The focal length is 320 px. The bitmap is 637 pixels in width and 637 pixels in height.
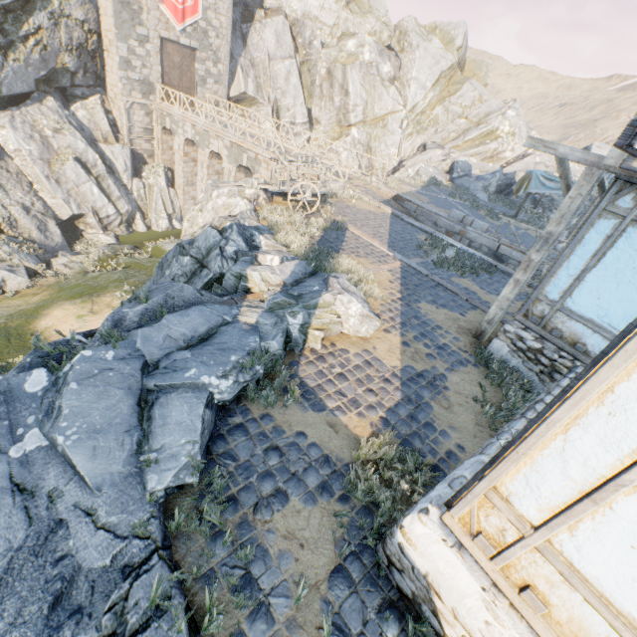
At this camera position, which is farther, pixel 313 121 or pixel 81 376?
pixel 313 121

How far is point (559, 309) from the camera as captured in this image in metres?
6.09

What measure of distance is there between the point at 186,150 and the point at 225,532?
1085 inches

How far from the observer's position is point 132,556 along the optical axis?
9.45 feet

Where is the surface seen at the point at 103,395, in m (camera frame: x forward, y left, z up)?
(3.85, 2.60, -0.93)

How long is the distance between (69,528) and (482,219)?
21874 millimetres

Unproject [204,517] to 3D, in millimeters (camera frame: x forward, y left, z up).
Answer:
(3250, 1163, -2026)

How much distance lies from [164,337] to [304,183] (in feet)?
27.1

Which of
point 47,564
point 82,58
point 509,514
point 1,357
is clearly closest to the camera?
point 509,514

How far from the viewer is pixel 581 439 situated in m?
2.00

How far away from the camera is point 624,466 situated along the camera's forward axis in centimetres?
185

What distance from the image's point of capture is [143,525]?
3.00 meters

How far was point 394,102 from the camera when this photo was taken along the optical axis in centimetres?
3161

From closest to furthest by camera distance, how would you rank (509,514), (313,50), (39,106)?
(509,514)
(39,106)
(313,50)

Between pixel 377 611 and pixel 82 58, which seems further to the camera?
pixel 82 58

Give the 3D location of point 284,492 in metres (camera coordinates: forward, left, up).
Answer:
(3.78, 0.41, -2.06)

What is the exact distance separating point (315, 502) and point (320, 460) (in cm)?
54

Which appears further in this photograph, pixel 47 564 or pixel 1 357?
pixel 1 357

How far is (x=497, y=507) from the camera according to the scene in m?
2.50

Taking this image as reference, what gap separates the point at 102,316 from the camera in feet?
50.4

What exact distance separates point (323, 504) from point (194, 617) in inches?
62.2

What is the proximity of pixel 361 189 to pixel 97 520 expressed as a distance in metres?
18.2

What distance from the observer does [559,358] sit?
241 inches
